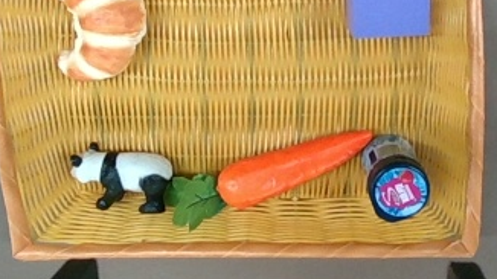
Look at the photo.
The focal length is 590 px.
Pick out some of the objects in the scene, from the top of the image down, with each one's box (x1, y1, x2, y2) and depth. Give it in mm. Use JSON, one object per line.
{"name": "orange carrot", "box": [216, 131, 374, 209], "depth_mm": 510}
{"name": "small jar", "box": [361, 134, 430, 223], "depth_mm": 456}
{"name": "panda figurine", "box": [70, 143, 174, 213], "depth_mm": 510}

